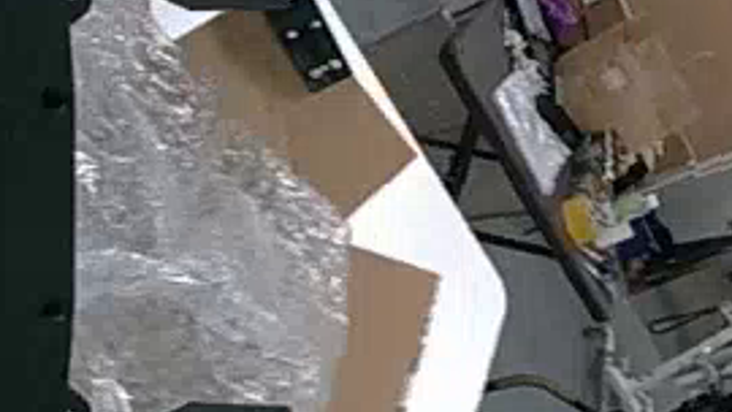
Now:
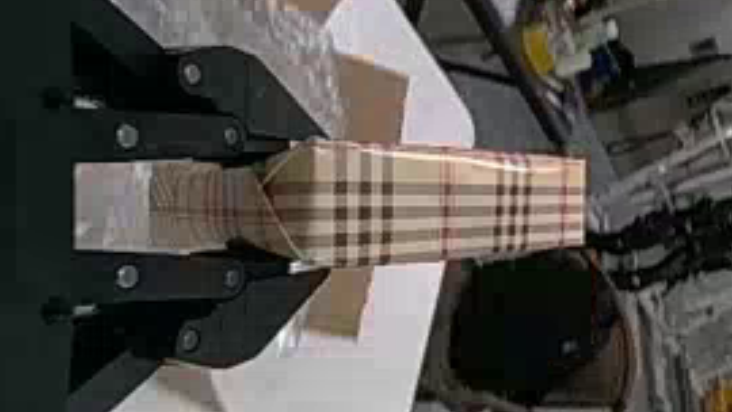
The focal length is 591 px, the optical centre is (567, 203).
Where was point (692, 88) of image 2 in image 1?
out of view
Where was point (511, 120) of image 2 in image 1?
[549, 295]
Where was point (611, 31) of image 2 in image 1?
[651, 202]
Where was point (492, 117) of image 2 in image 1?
[530, 293]
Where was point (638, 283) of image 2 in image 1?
out of view
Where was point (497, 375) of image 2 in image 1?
out of view
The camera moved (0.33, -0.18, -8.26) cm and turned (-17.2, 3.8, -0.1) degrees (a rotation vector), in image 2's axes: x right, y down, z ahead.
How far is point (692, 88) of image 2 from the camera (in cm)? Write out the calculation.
In image 1: out of view, so can't triangulate
Depth ≈ 492.2 cm
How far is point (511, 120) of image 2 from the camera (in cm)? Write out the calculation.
In image 1: (549, 295)
Lens distortion: small
Corrected for the turn = (549, 295) rotated by (17.2, -3.8, 0.1) degrees = (509, 116)
Parallax in y = 116 - 120 = -4 px, too small to triangulate
Depth ≈ 325.7 cm
